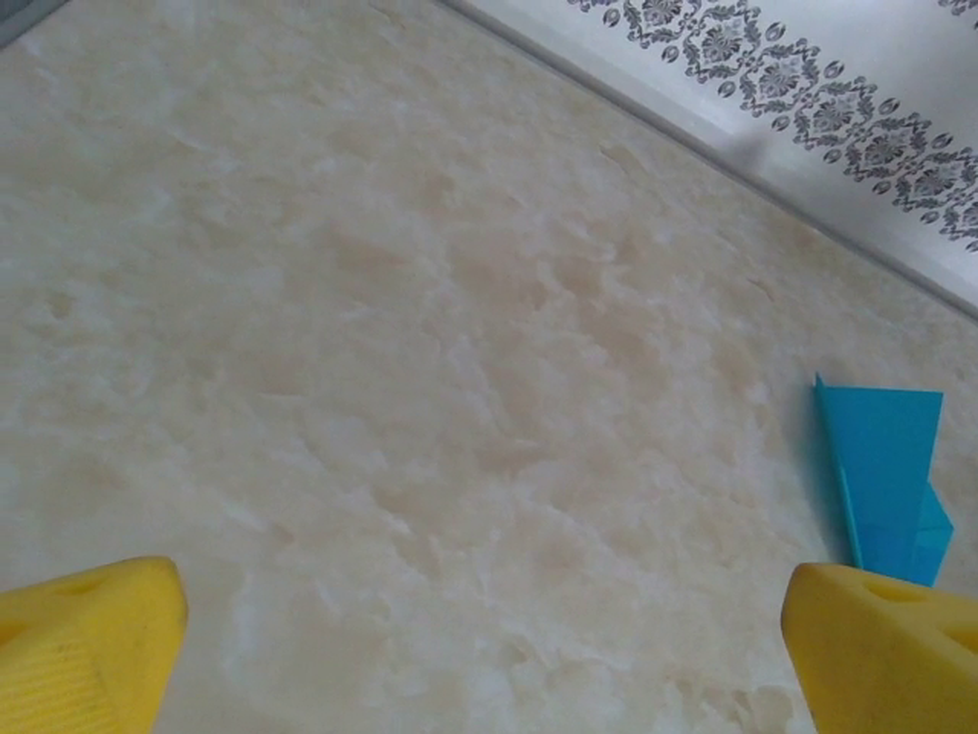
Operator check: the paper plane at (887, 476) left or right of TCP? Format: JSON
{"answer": "right"}
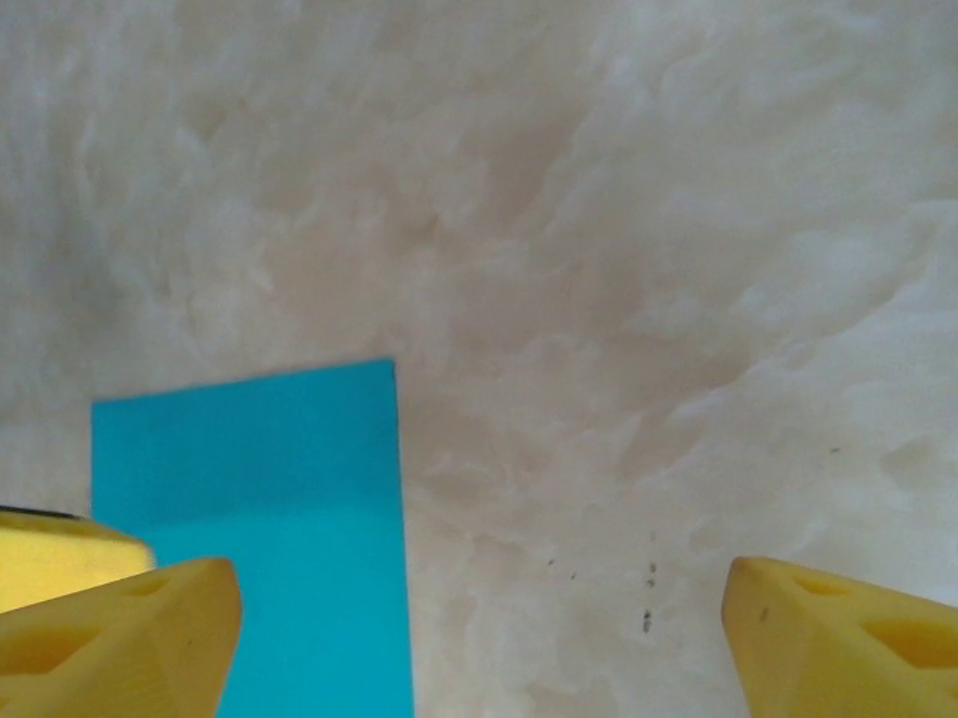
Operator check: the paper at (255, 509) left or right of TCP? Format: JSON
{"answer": "left"}
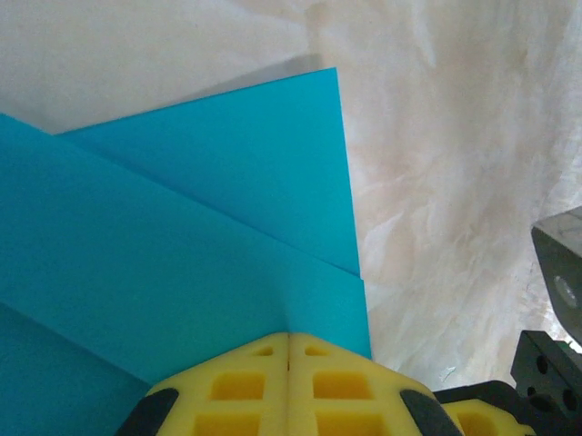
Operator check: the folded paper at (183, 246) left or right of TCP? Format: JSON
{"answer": "left"}
